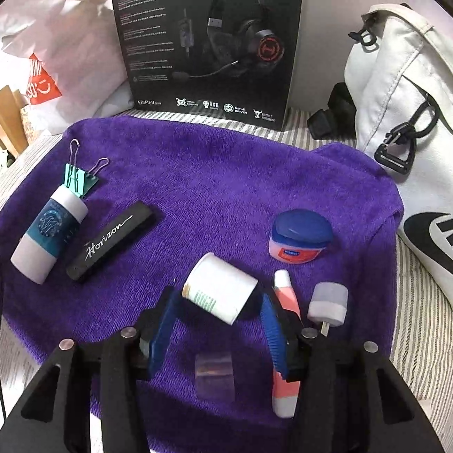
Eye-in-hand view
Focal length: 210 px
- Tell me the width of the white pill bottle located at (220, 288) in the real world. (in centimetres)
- ~3.2 cm
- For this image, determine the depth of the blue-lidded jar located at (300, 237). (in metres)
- ~0.112 m
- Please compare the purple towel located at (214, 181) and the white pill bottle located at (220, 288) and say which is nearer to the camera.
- the white pill bottle
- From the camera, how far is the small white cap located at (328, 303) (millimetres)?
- ~102 mm
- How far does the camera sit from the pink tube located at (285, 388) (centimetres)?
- ~8.8 cm
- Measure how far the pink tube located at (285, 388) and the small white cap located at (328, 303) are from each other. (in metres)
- ~0.052 m
